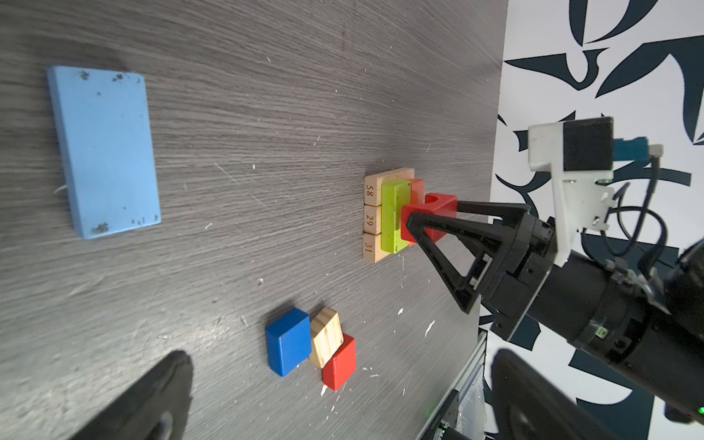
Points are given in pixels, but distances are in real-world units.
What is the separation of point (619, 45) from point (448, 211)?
1.871 ft

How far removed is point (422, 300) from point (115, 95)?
1.319ft

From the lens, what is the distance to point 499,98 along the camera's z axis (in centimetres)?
62.7

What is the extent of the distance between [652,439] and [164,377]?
2.904 ft

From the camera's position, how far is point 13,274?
0.110 metres

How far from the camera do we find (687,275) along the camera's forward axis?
0.583ft

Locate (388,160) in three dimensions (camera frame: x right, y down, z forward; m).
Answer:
(0.037, -0.058, 0.313)

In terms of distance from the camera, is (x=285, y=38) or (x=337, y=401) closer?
(x=285, y=38)

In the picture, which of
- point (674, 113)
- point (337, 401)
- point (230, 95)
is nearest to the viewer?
point (230, 95)

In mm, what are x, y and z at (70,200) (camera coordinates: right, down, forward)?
(-110, -7, 115)

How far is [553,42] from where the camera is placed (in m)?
0.616

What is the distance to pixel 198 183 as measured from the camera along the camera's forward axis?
0.160 m

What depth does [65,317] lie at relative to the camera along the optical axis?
0.125 meters

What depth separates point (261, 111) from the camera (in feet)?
0.602

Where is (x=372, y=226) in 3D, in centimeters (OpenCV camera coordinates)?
(1.8, 0.4, 28.7)

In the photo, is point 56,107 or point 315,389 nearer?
point 56,107

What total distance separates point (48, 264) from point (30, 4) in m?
0.090

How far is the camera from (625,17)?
553 millimetres

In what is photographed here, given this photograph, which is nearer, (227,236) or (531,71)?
(227,236)

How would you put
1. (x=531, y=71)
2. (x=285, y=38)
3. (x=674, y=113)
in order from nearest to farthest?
1. (x=285, y=38)
2. (x=674, y=113)
3. (x=531, y=71)

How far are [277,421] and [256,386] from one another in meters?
0.041

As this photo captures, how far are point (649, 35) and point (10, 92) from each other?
820mm

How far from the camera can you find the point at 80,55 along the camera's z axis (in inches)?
4.45
